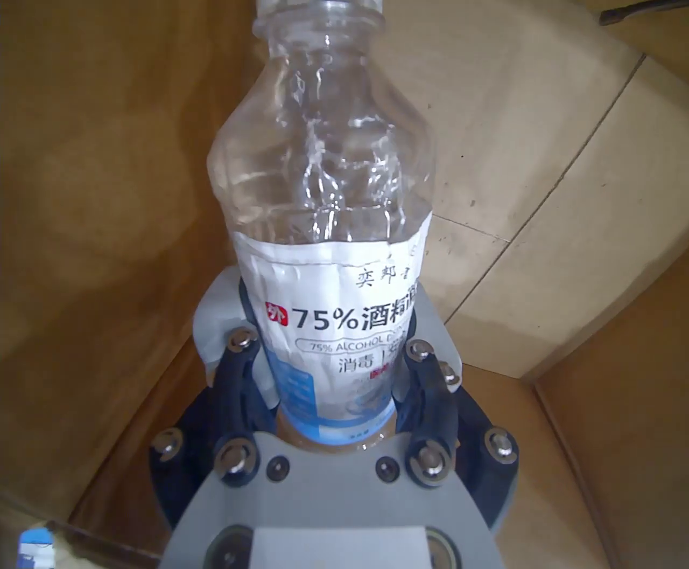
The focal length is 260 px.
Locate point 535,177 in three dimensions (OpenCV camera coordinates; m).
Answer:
(0.155, -0.086, 0.191)

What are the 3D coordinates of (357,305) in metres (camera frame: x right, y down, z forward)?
(0.007, 0.005, 0.078)

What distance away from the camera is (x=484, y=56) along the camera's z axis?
0.140 meters

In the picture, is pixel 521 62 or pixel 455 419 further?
pixel 521 62

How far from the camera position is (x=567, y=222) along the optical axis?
8.35 inches

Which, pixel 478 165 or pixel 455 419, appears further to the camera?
pixel 478 165

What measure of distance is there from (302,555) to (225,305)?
82 millimetres

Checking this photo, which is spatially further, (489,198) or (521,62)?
(489,198)

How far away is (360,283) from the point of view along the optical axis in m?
0.075

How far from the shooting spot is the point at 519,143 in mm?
175

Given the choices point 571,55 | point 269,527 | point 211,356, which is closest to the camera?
point 269,527

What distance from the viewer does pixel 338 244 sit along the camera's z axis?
0.069 metres

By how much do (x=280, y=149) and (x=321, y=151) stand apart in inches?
0.43

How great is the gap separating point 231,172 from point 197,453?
0.080 meters

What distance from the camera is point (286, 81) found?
0.064 meters

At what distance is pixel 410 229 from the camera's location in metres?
0.073

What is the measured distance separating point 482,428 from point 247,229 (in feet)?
0.291

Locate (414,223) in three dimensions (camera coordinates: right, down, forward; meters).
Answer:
(0.023, -0.019, 0.073)

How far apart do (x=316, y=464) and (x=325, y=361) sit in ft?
0.106

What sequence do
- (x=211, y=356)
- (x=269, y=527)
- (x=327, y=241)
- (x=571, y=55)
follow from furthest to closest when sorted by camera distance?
(x=571, y=55) > (x=211, y=356) > (x=327, y=241) > (x=269, y=527)

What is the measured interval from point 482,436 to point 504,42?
0.203 meters

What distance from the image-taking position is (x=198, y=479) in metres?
0.066

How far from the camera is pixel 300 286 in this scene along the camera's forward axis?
0.245ft
